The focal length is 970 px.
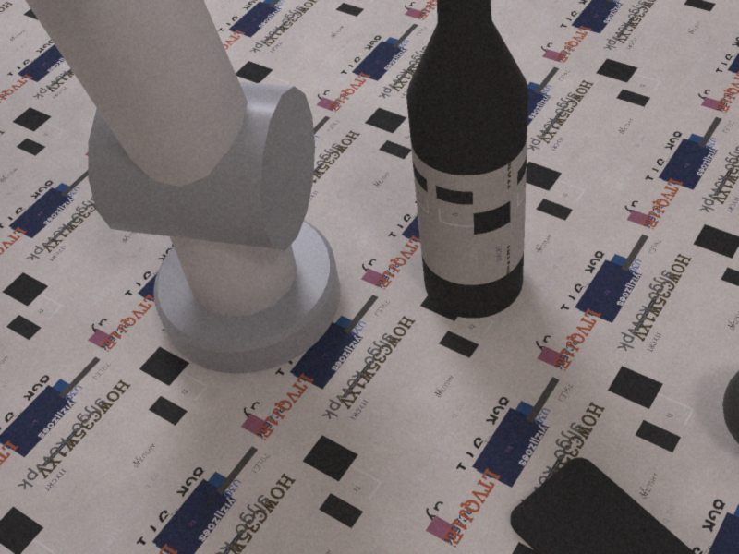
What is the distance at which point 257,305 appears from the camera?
70.2 cm

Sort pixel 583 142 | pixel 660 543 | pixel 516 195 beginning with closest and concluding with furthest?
pixel 660 543 → pixel 516 195 → pixel 583 142

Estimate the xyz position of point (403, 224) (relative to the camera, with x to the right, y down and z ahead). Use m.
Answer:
(0.028, -0.043, 0.794)

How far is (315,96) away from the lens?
0.909 m

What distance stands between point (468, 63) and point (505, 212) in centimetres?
12.1

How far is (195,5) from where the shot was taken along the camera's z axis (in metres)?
0.505

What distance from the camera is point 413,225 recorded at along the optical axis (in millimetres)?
793

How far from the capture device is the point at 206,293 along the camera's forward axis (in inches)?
27.35

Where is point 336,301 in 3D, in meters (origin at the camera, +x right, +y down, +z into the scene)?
(-0.025, 0.019, 0.736)

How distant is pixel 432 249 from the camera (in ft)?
2.252

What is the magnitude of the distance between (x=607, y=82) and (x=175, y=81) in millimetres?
487

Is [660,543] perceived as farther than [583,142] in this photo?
No

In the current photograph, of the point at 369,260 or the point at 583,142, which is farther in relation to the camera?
the point at 583,142

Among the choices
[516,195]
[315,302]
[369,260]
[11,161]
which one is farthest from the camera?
[11,161]

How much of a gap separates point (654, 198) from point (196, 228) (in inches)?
14.98

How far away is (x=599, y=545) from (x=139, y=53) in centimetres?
39.4

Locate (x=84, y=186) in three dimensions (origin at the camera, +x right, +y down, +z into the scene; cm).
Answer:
(-25.4, -8.0, 86.3)

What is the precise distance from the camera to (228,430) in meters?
0.687

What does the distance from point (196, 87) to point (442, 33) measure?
0.479 ft

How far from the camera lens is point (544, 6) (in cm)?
96.0

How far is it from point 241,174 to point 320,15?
0.456m

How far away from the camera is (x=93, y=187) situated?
2.011 ft
